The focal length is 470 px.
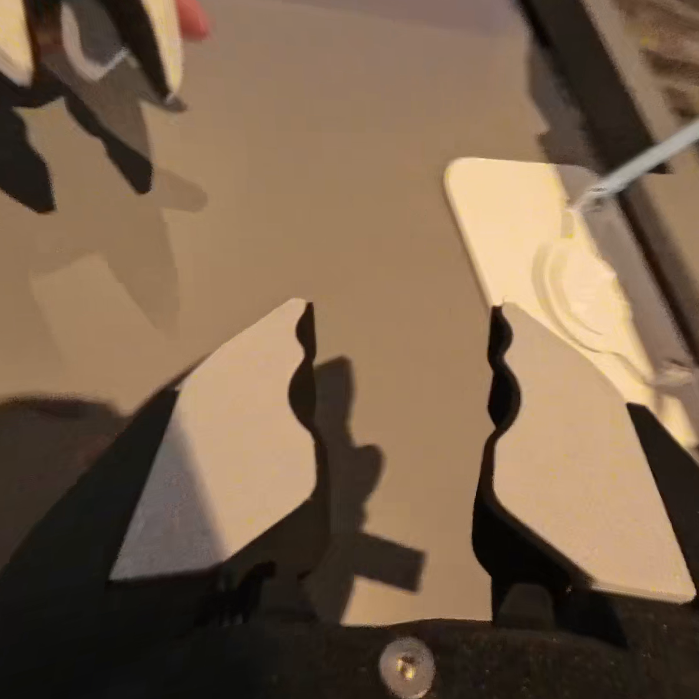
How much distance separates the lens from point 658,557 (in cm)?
6.2

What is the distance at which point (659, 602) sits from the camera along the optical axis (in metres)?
0.057

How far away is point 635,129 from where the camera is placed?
428 millimetres

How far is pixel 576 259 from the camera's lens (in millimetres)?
312

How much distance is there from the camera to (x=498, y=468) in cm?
7.6

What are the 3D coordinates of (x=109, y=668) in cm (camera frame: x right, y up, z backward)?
(-2.6, -3.5, -5.7)

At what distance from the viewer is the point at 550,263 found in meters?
0.307

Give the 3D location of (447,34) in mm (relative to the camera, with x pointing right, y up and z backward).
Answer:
(84, 258, -371)

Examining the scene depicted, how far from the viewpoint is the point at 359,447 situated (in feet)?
0.747

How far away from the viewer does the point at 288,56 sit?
30.1 cm

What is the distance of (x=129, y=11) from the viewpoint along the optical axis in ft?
0.522

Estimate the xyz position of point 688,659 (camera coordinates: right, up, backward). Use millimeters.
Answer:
(40, -36, -52)
